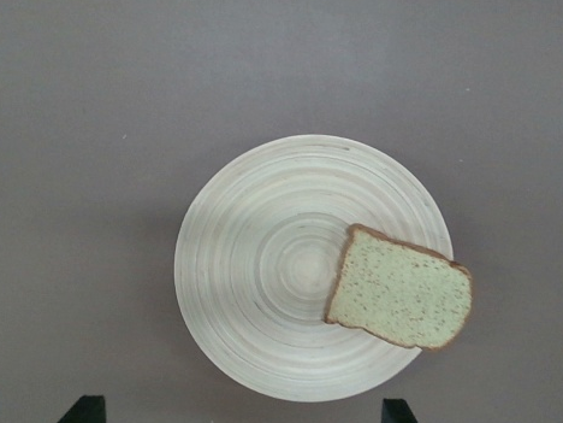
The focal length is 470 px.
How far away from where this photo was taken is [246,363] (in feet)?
1.741

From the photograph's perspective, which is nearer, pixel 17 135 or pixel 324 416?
pixel 17 135

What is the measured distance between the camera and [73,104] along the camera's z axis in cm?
50.3

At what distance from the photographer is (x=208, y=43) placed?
49.4 centimetres

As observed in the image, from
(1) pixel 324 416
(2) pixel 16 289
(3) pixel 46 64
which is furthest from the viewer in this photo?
(1) pixel 324 416

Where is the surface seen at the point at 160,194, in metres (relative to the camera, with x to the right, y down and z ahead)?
(-0.136, -0.019, 0.524)

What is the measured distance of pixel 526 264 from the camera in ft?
1.771

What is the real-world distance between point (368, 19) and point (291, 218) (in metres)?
0.222

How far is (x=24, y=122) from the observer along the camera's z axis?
0.506 metres

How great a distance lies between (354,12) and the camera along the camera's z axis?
1.604ft

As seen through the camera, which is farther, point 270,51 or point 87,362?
point 87,362

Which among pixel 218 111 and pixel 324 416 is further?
pixel 324 416

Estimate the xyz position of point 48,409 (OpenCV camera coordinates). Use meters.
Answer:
(-0.293, 0.248, 0.568)

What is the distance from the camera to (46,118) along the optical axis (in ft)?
1.659

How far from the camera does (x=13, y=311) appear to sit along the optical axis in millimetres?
545

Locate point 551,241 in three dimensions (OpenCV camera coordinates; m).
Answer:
(0.310, 0.035, 0.534)

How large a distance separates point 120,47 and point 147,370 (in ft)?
1.226

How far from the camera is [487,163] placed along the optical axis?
0.519m

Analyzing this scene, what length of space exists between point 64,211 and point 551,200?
0.551 metres

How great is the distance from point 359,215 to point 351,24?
19.9 cm

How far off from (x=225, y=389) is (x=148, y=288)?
15.9 cm

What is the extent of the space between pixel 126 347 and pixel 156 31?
363mm

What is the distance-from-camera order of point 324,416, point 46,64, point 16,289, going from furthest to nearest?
point 324,416
point 16,289
point 46,64
